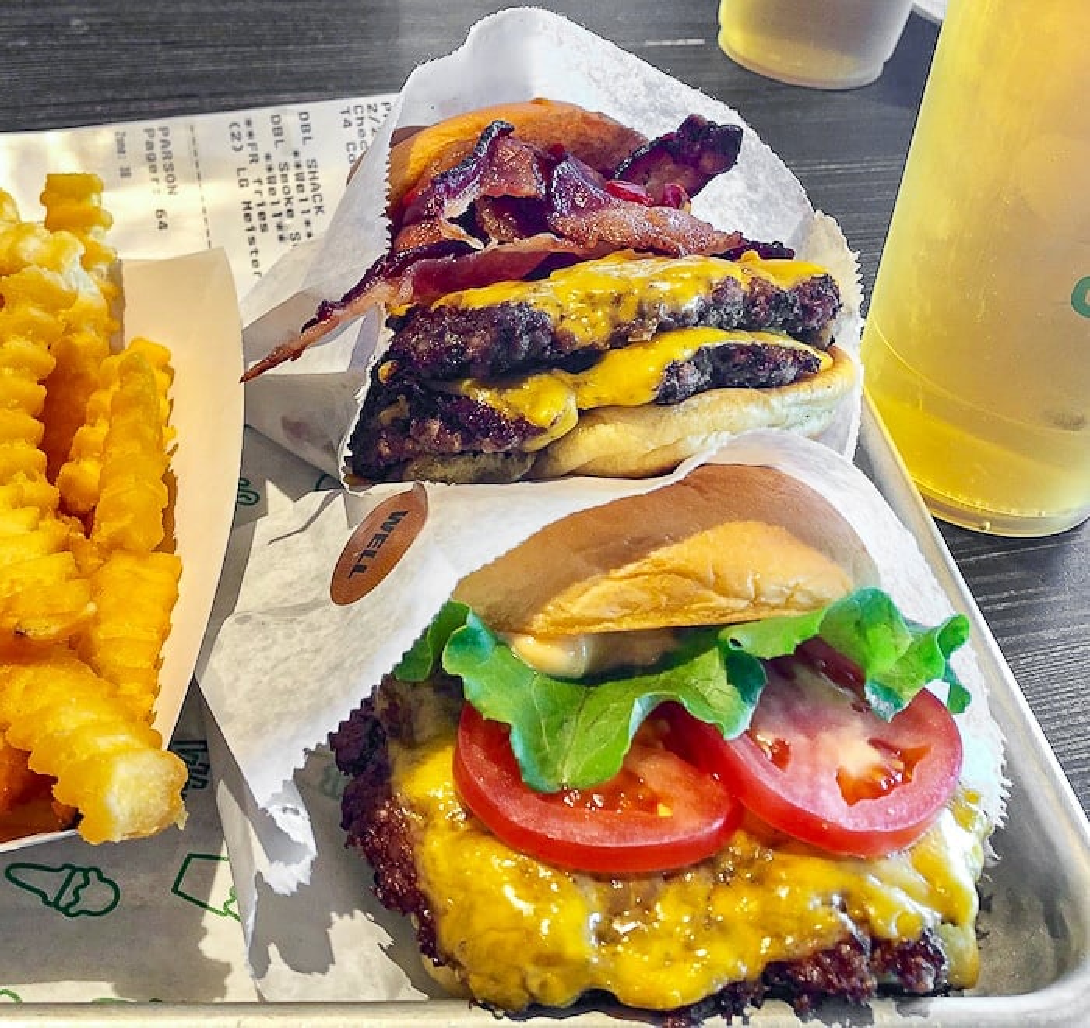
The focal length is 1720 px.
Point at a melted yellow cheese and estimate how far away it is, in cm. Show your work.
Location: (671, 913)
Opposite edges: (424, 890), (975, 908)
Size in pixels = √((975 - 424)² + (908 - 890)²) = 551 px
True size ≈ 10.3 cm
Depth = focal length × true size / size in pixels = 1720 × 10.3 / 551 = 32.2 cm
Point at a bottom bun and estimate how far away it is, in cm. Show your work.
Location: (692, 424)
Opposite edges: (533, 468), (854, 383)
Size in pixels = √((854 - 533)² + (468 - 383)²) = 332 px
True size ≈ 6.8 cm
Depth = focal length × true size / size in pixels = 1720 × 6.8 / 332 = 35.2 cm
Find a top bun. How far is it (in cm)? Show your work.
Location: (676, 558)
Opposite edges: (455, 592), (854, 533)
Size in pixels = √((854 - 455)² + (592 - 533)²) = 403 px
True size ≈ 8.2 cm
Depth = focal length × true size / size in pixels = 1720 × 8.2 / 403 = 35.0 cm
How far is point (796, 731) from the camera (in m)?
0.339
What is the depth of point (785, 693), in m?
0.346
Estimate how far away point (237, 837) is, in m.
0.347
